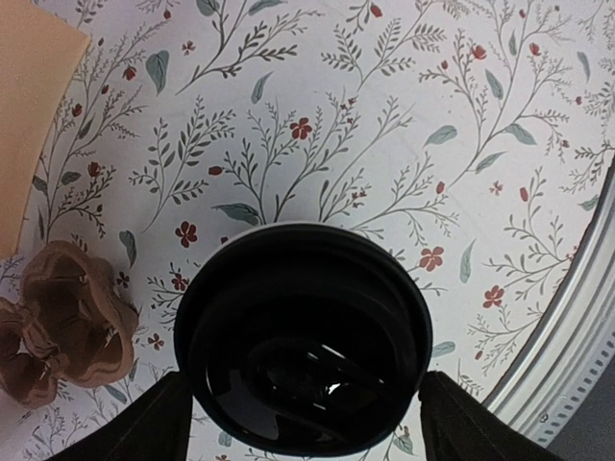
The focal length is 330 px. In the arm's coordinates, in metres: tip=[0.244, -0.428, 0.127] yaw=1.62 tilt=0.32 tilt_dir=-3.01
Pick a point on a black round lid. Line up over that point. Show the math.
Black round lid: at (304, 326)
Going straight down, the gripper lands at: (305, 391)
Gap right in the picture ≈ 0.000 m
Gap up in the picture ≈ 0.024 m
Picture right, in the arm's axes = (cos(yaw), sin(yaw)) = (cos(1.62), sin(1.62)) = (-0.049, 0.999)
Picture up, in the arm's axes = (-sin(yaw), cos(yaw)) = (-0.999, -0.049)
Move = gap right × picture right + gap up × picture up = 0.000 × (-0.049, 0.999) + 0.024 × (-0.999, -0.049) = (-0.024, -0.001) m
Goal = tip + move = (0.244, -0.428) + (-0.024, -0.001) = (0.220, -0.429) m
Length of the move = √((-0.024)² + (-0.001)²) = 0.024 m
Lined up already (within 0.02 m)? 0.024 ≥ 0.02, so no
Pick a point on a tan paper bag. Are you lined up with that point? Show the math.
Tan paper bag: at (56, 50)
Going straight down, the gripper lands at: (305, 391)
Gap right in the picture ≈ -0.186 m
Gap up in the picture ≈ 0.172 m
Picture right, in the arm's axes = (cos(yaw), sin(yaw)) = (cos(1.62), sin(1.62)) = (-0.049, 0.999)
Picture up, in the arm's axes = (-sin(yaw), cos(yaw)) = (-0.999, -0.049)
Move = gap right × picture right + gap up × picture up = -0.186 × (-0.049, 0.999) + 0.172 × (-0.999, -0.049) = (-0.163, -0.194) m
Goal = tip + move = (0.244, -0.428) + (-0.163, -0.194) = (0.081, -0.622) m
Length of the move = √((-0.163)² + (-0.194)²) = 0.253 m
Lined up (within 0.02 m)? 0.253 ≥ 0.02, so no
